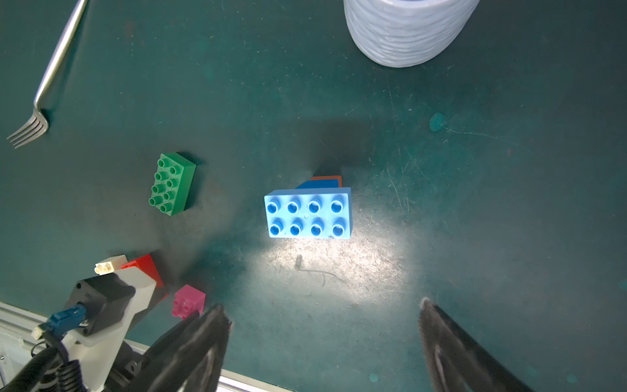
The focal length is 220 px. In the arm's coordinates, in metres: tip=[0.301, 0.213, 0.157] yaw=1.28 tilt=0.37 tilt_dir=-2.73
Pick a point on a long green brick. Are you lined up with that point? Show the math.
Long green brick: pixel (172, 183)
Where the gripper would land: (352, 217)
Offset right in the picture ≈ -0.209 m
Offset up in the picture ≈ 0.029 m
Picture right, in the arm's axes = (cos(yaw), sin(yaw)) = (cos(1.28), sin(1.28)) = (0.287, 0.958)
Picture up, in the arm's axes = (-sin(yaw), cos(yaw)) = (-0.958, 0.287)
Move = offset right × picture right + offset up × picture up = -0.209 × (0.287, 0.958) + 0.029 × (-0.958, 0.287) = (-0.088, -0.192) m
Target = tip + move = (0.301, 0.213) + (-0.088, -0.192) = (0.213, 0.021) m
Length of the move = √((-0.088)² + (-0.192)²) = 0.211 m
Lined up (within 0.02 m)? 0.211 ≥ 0.02, so no
